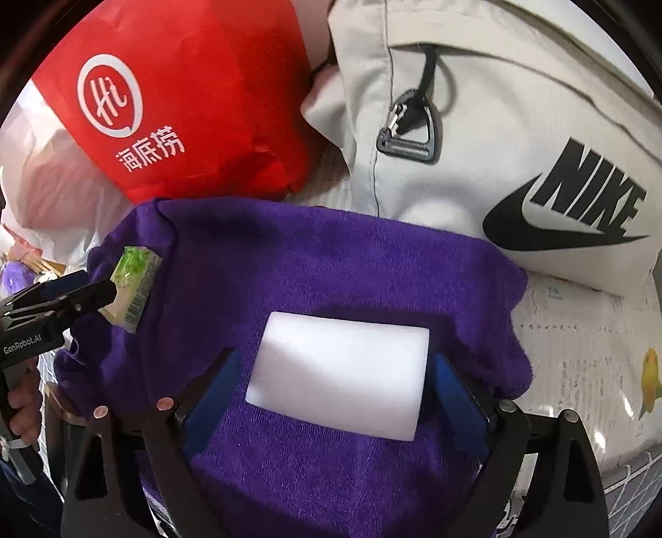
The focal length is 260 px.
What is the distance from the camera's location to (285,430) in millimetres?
125

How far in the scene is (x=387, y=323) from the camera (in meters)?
0.14

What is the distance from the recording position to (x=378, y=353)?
0.328ft

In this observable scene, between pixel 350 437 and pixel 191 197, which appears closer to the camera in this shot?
pixel 350 437

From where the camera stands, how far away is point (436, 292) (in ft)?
0.43

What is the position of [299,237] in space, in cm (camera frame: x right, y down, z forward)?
(-2.4, -2.8, 16.1)

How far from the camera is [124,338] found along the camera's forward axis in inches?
6.72

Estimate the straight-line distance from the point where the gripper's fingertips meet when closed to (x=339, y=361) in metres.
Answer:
0.03

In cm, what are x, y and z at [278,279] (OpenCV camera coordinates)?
(-3.9, -0.2, 16.8)

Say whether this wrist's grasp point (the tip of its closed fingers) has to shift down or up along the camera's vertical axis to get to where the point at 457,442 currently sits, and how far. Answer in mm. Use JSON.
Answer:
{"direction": "down", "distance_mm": 21}

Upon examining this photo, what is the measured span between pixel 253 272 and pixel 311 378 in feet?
0.33

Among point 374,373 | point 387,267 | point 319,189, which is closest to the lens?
point 374,373

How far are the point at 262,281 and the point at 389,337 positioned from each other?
102 mm

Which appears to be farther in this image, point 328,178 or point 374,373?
point 328,178

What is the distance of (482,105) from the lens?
0.08 meters

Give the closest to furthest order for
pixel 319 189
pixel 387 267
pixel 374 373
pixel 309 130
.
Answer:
1. pixel 374 373
2. pixel 387 267
3. pixel 309 130
4. pixel 319 189

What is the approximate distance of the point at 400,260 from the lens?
139 mm

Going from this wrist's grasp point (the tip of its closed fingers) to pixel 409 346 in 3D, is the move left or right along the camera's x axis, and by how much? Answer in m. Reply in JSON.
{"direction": "right", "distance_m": 0.029}

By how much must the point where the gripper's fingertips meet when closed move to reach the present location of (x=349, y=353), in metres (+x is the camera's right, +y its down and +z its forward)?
(0.004, -0.007, -0.027)

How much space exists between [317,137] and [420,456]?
247 mm

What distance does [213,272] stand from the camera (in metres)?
0.18

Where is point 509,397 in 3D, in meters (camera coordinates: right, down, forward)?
(0.082, 0.055, 0.091)

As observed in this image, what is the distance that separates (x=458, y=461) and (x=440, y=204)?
134mm

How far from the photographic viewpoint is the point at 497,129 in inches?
3.34

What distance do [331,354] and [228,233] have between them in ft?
0.44

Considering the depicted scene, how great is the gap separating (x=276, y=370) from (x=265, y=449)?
6.2cm
